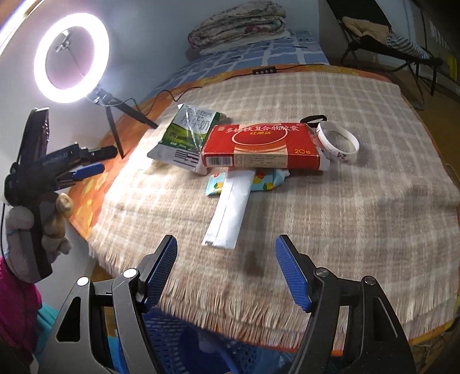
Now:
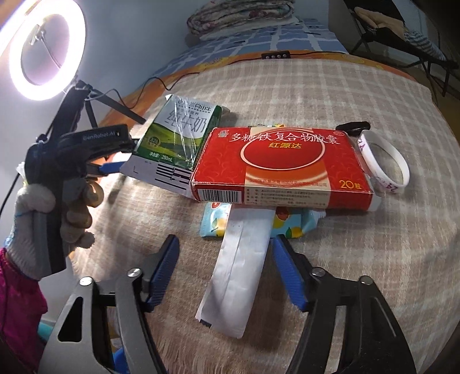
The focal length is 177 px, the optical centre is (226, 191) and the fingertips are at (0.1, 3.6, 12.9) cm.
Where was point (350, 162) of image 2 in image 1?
[304, 139]
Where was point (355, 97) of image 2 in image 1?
[323, 100]
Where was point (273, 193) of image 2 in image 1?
[251, 157]
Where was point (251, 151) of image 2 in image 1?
[238, 137]
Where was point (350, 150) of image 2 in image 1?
[306, 133]
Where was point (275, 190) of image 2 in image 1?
[252, 155]
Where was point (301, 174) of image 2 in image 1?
[269, 146]
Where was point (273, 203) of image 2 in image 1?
[251, 163]
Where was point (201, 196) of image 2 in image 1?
[208, 161]
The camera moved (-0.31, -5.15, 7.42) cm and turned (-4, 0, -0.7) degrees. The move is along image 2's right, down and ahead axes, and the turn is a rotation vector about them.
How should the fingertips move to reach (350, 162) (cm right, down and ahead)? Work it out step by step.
In image 1: (304, 139)
Lens distortion: too large to triangulate
Estimated depth ≈ 11.6 cm
Right of the camera ≈ 10.0 cm
Down from the camera ≈ -2.3 cm
From the fingertips = (right, down, depth) - fingertips = (10.0, -2.3, 11.6) - (0.1, 3.6, 12.9) = (9.9, -5.9, -1.3) cm
Between the fingers? no
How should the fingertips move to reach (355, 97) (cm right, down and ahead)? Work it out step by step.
In image 1: (323, 100)
Lens distortion: too large to triangulate
Estimated depth ≈ 18.1 cm
Right of the camera ≈ 19.0 cm
Down from the camera ≈ -13.8 cm
From the fingertips = (right, down, depth) - fingertips = (19.0, -13.8, 18.1) - (0.1, 3.6, 12.9) = (18.9, -17.4, 5.2) cm
Between the fingers? no
